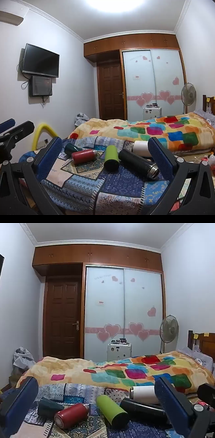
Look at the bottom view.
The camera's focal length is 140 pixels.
[request] The white cup seen at (143, 394) vs the lime green cup seen at (111, 410), which is nearer the lens? Reply in plain English.
[reply] The lime green cup, I think.
[request] Identify whichever of the spot at pixel (31, 347) and the spot at pixel (197, 359) lies farther from the camera. Reply in plain English.
[reply] That would be the spot at pixel (31, 347).
[request] How far does the red flask seen at (71, 415) lie from the point of view of this shot? Report lengths in millimetres. Reply in plain English.
[reply] It's 364 millimetres away.
[request] Has the dark teal cup seen at (48, 407) got more than 200 millimetres of space between it and the camera? True or false?
[reply] true
